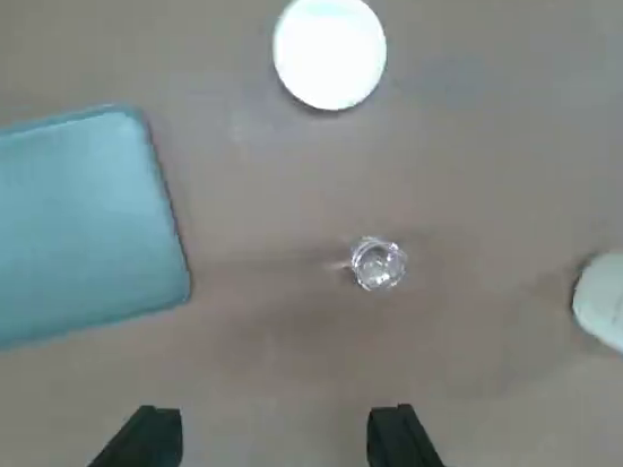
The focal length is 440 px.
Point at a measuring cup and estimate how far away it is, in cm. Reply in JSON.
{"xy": [377, 265], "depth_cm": 57.7}
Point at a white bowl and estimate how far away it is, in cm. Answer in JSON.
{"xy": [331, 51], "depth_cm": 48.2}
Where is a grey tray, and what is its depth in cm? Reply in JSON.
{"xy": [52, 227], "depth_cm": 52.2}
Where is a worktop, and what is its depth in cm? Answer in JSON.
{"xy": [449, 148], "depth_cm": 55.0}
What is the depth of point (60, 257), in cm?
53.1
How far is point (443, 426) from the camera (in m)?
0.646
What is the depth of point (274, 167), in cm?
53.5
